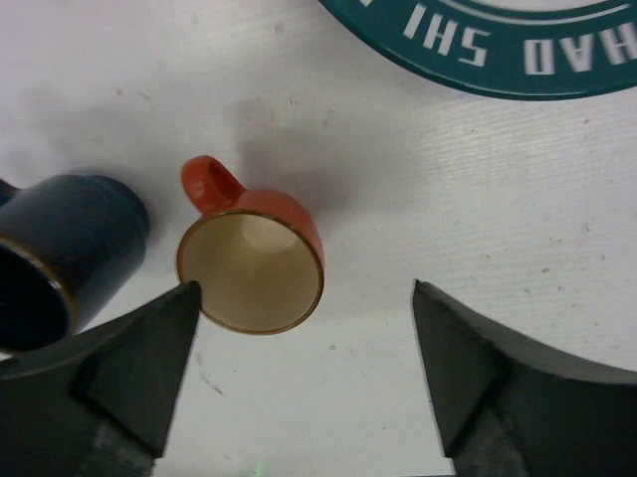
The gripper must shift which way to line up with the orange mug at pixel 251,250, left or right?
For alignment with the orange mug at pixel 251,250, the direction of travel is left.

Operator question: is the dark blue mug at pixel 74,231 on the right of the gripper?
Nope

How much farther forward along the approach axis is the orange mug at pixel 251,250 than the fingertips in centimeters? A rough figure will do.
To be level with the orange mug at pixel 251,250, the gripper must still advance 6 cm.

